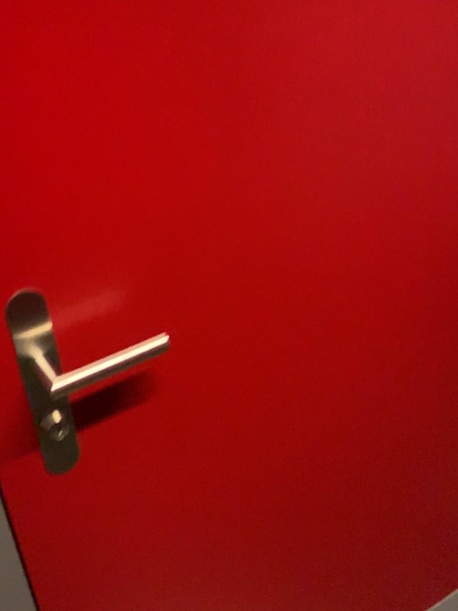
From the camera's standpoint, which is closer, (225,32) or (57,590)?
(225,32)

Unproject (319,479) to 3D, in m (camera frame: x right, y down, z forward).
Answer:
(0.14, 0.27, 1.09)

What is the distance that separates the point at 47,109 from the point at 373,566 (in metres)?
1.06

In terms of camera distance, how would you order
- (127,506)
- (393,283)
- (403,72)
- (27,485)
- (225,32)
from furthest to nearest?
1. (393,283)
2. (127,506)
3. (403,72)
4. (27,485)
5. (225,32)

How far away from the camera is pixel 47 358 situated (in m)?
0.71

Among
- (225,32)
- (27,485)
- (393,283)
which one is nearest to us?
(225,32)

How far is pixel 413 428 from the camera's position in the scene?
1.18 metres

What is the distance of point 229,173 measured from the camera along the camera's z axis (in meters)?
0.74

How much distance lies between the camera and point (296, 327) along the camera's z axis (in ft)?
2.97

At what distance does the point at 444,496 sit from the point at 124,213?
0.95 m

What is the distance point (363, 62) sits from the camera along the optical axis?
783mm

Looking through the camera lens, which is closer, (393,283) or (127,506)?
(127,506)

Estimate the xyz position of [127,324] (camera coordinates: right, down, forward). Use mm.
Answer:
(-107, 20, 753)

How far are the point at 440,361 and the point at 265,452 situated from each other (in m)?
0.34

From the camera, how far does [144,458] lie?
85cm

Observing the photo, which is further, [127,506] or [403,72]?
[127,506]

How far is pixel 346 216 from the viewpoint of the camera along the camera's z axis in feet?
2.86

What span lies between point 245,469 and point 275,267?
0.99 ft

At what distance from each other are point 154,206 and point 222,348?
0.70ft

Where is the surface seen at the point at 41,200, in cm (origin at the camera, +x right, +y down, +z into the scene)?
(-17, -9, 64)

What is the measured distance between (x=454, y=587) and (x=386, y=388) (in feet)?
2.50

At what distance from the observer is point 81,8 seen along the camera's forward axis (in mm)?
587

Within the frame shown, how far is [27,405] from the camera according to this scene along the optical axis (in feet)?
2.37
